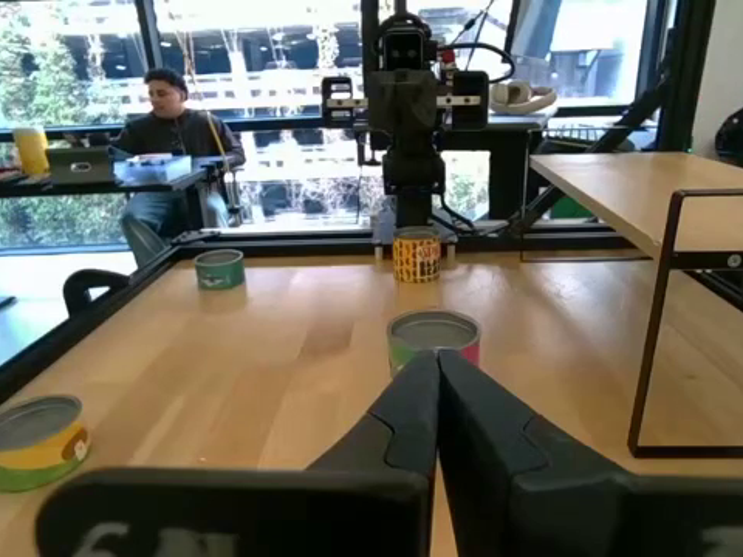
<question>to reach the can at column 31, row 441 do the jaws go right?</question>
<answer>No.</answer>
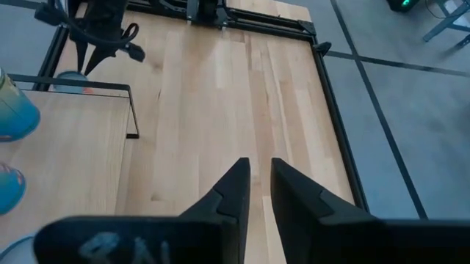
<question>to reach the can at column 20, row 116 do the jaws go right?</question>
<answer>No.</answer>
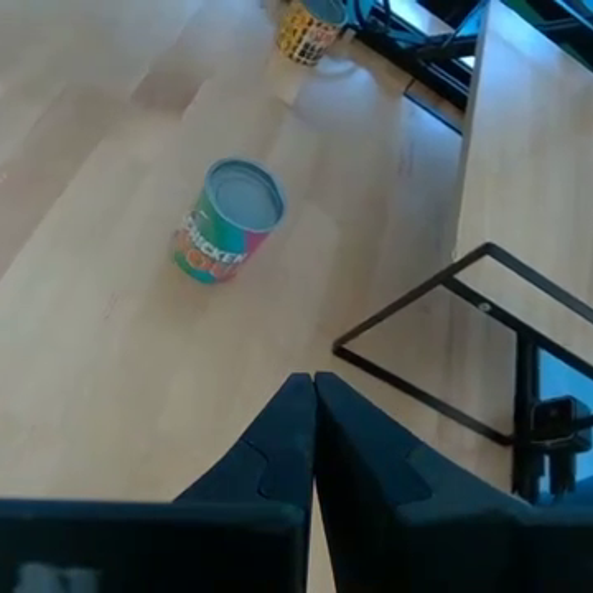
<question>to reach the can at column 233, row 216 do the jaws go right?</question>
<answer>No.</answer>
